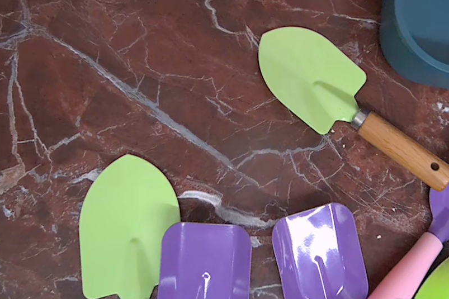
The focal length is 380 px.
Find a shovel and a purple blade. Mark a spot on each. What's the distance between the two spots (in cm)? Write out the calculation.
Shovel: at (204, 289), depth ≈ 28.1 cm
Purple blade: at (316, 236), depth ≈ 29.1 cm
Offset across the image ≈ 9.1 cm
Depth offset = 29.1 − 28.1 = 1.0 cm
Total distance = √(offset across the image² + depth offset²) = √(9.1² + 1.0²) = 9.2 cm
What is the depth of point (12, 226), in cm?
28.7
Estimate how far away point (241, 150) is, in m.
0.320
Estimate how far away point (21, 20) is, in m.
0.320
